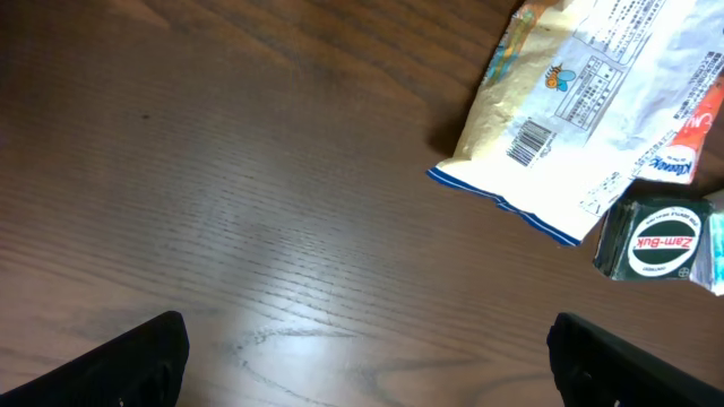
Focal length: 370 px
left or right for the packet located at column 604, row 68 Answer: Right
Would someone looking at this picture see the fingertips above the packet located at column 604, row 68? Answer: No
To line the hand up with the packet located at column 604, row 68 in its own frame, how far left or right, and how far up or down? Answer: 0.135 metres right, 0.051 metres up
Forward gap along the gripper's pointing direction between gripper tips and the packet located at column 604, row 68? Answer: 0.147 metres
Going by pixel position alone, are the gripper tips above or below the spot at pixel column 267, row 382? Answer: Above
